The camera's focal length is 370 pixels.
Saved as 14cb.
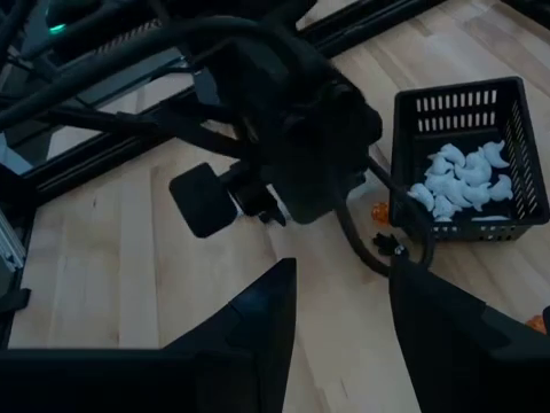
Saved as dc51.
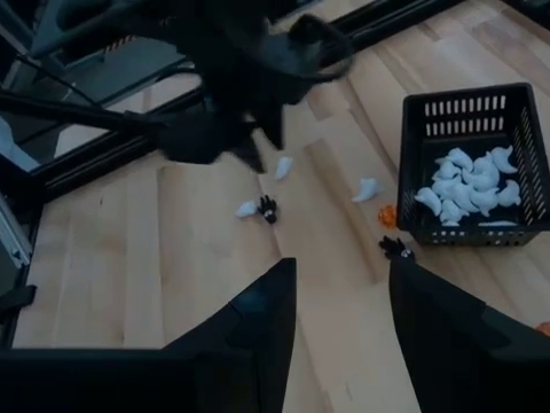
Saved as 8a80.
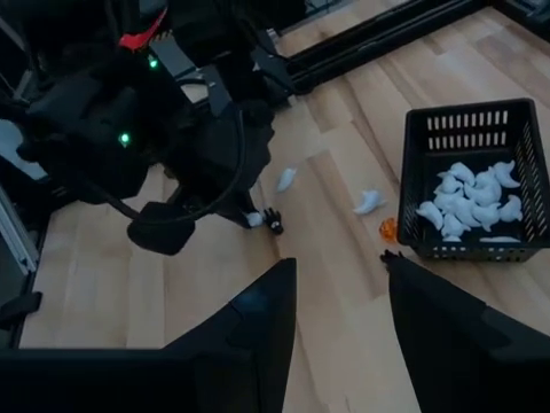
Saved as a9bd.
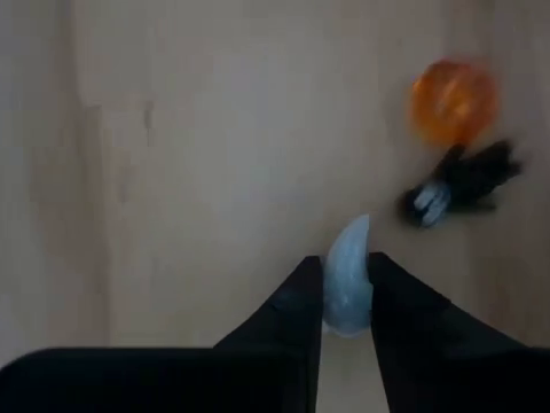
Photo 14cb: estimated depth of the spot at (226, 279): 39 centimeters
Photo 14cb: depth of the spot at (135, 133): 55 centimeters
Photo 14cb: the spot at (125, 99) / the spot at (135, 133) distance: 17 centimeters
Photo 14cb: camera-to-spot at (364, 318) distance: 31 centimeters
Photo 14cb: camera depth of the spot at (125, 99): 68 centimeters
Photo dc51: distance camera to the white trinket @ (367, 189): 39 centimeters
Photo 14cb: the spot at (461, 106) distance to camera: 35 centimeters
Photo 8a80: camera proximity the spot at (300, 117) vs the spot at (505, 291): The spot at (505, 291)
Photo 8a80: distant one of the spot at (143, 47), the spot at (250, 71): The spot at (250, 71)
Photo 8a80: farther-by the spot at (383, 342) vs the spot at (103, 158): 6 centimeters
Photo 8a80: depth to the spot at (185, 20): 44 centimeters
